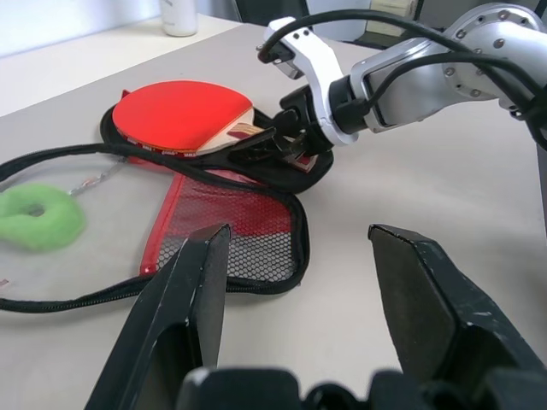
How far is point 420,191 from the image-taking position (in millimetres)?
328

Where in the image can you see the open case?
(232, 231)

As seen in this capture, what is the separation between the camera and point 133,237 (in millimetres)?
269

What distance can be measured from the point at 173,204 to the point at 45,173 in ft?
0.476

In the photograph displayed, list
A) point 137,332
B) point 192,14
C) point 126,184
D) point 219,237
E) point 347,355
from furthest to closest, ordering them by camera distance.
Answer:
1. point 192,14
2. point 126,184
3. point 347,355
4. point 219,237
5. point 137,332

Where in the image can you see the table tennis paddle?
(180, 115)

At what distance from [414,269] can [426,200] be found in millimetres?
268

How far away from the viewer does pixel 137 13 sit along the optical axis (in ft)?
2.558

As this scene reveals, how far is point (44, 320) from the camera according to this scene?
212 mm

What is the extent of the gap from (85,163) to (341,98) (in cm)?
26.1

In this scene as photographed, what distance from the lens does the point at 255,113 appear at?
1.397 feet

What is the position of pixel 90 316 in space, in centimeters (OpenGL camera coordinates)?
(-11.9, -7.2, -21.5)

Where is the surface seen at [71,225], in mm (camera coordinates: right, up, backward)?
(-161, -15, -264)

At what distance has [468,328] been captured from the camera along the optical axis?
62mm

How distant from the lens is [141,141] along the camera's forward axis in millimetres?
343

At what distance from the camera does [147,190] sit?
1.030 feet

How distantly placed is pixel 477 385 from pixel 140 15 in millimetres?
941

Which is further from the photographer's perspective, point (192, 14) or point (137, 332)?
point (192, 14)

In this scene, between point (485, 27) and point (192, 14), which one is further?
point (192, 14)
